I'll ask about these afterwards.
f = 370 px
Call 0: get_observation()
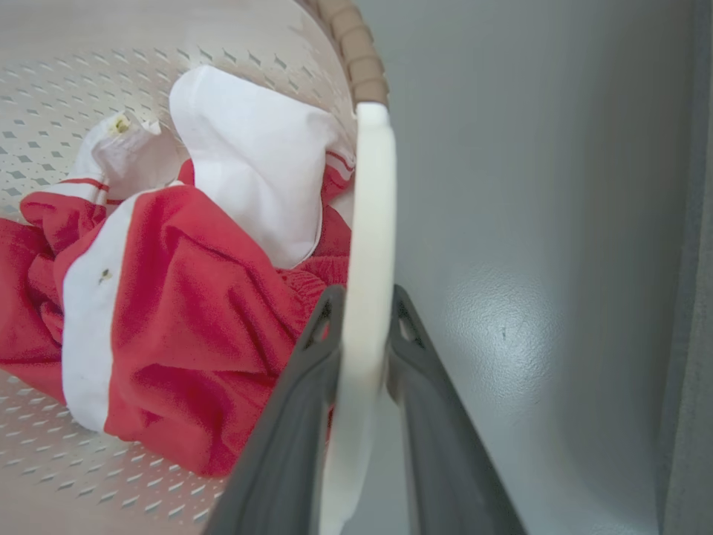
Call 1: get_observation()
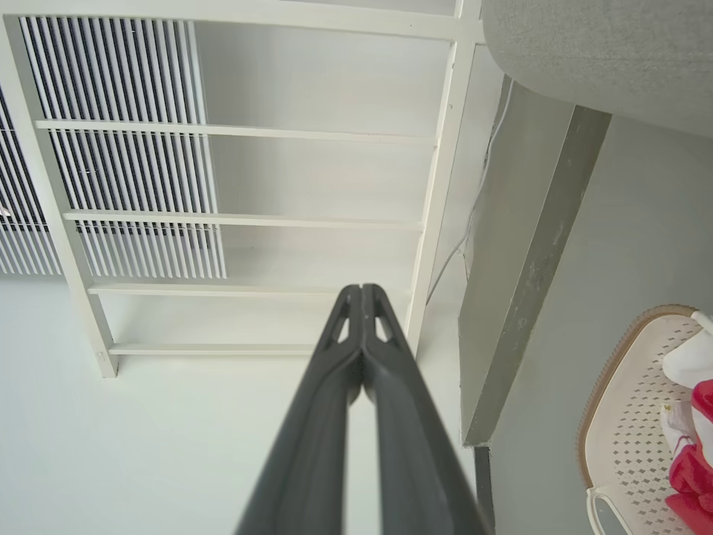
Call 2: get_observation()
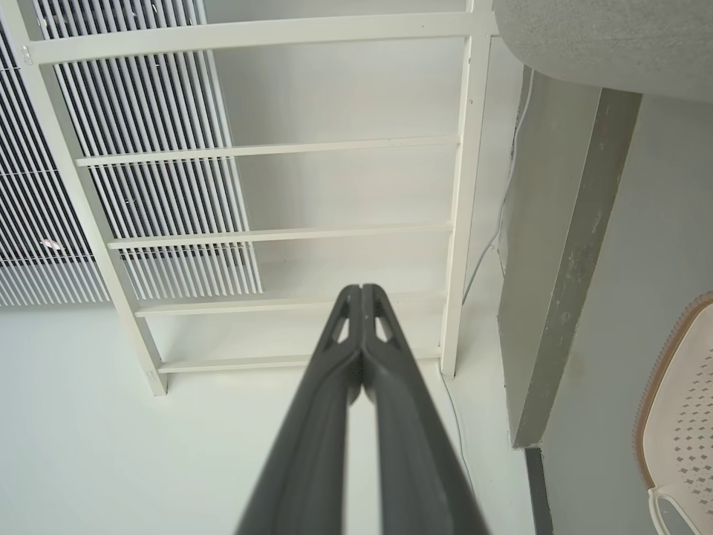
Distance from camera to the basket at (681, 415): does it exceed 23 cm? yep
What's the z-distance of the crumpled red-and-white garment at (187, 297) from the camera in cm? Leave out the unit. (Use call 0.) 13.2
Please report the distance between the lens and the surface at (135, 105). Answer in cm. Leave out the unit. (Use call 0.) 19.9
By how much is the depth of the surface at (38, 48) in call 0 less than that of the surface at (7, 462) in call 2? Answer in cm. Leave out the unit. 84.0
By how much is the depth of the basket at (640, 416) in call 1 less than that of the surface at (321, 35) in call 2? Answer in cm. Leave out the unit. 20.6
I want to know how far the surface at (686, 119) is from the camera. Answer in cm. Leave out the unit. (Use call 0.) 21.5
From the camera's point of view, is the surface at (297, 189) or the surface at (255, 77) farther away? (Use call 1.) surface at (297, 189)
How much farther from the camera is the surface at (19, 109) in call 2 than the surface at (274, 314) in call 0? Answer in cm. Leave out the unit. 68.1
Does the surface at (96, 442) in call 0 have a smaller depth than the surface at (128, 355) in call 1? yep
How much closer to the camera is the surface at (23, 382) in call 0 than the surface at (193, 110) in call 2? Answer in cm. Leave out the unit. 53.7
